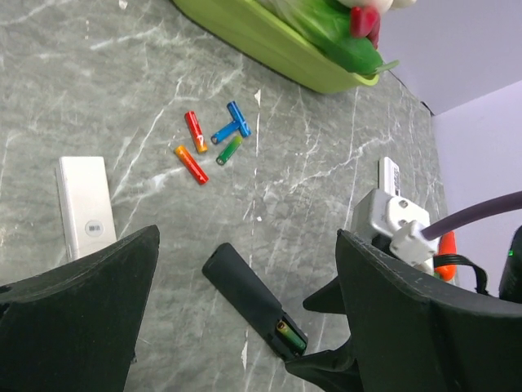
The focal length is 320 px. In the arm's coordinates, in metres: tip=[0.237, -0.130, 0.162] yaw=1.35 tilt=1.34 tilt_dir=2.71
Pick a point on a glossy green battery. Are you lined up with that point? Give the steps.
Glossy green battery: at (227, 153)
Where the gripper would land if lowered straight down: (126, 270)
Error right in the image ≈ 0.081 m
Error up in the image ≈ 0.132 m
Image right, in the arm's axes = (cos(yaw), sin(yaw)) = (cos(1.35), sin(1.35)) = (0.219, 0.976)
Image up, in the arm's axes = (-sin(yaw), cos(yaw)) = (-0.976, 0.219)
Move = error right × image right + error up × image up = 0.081 × (0.219, 0.976) + 0.132 × (-0.976, 0.219) = (-0.111, 0.108) m
New position = tip + move = (0.237, -0.130) + (-0.111, 0.108) = (0.126, -0.022) m
Length of the move = √((-0.111)² + 0.108²) = 0.155 m
Lined up (within 0.02 m)? 0.155 ≥ 0.02, so no
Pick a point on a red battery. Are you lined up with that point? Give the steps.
Red battery: at (191, 118)
Where the gripper would land if lowered straight down: (126, 270)
Error right in the image ≈ 0.035 m
Error up in the image ≈ 0.155 m
Image right, in the arm's axes = (cos(yaw), sin(yaw)) = (cos(1.35), sin(1.35)) = (0.219, 0.976)
Image up, in the arm's axes = (-sin(yaw), cos(yaw)) = (-0.976, 0.219)
Move = error right × image right + error up × image up = 0.035 × (0.219, 0.976) + 0.155 × (-0.976, 0.219) = (-0.144, 0.068) m
New position = tip + move = (0.237, -0.130) + (-0.144, 0.068) = (0.093, -0.062) m
Length of the move = √((-0.144)² + 0.068²) = 0.159 m
Lined up (within 0.02 m)? 0.159 ≥ 0.02, so no
